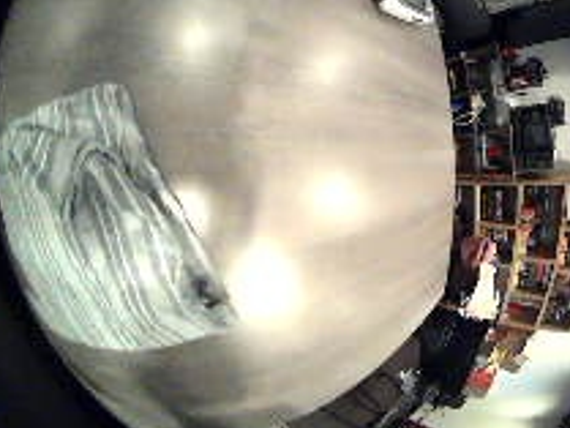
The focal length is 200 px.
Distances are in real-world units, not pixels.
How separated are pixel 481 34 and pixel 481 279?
153.8cm

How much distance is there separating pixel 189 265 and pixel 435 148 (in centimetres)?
45.0

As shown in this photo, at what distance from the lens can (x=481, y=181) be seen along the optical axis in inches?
47.94

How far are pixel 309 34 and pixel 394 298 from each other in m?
0.451

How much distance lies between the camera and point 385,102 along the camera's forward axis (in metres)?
0.255

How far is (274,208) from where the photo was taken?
23.0cm

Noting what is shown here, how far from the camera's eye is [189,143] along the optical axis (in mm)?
185

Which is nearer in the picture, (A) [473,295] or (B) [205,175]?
(B) [205,175]

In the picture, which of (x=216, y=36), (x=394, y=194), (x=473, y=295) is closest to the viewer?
(x=216, y=36)

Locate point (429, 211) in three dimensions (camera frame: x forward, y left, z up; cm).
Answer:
(35.4, -28.2, -1.4)

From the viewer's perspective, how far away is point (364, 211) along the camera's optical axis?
0.280 metres

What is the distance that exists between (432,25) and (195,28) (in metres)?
0.548

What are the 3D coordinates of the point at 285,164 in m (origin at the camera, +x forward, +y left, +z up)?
(0.222, 0.001, 0.052)

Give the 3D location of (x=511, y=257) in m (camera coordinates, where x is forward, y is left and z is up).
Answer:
(1.185, -1.885, -0.641)

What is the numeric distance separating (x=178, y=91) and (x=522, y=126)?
198.6 centimetres

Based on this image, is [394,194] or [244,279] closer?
[244,279]

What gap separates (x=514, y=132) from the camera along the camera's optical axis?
32.90 inches

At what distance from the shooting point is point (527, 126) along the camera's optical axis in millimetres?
716

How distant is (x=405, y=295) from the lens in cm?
36.8

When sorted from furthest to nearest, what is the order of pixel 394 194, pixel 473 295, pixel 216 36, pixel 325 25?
pixel 473 295 → pixel 394 194 → pixel 325 25 → pixel 216 36

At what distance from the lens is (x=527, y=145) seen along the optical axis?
0.774 metres

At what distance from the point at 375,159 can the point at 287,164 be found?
13.5 cm

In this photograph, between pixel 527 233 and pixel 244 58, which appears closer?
pixel 244 58
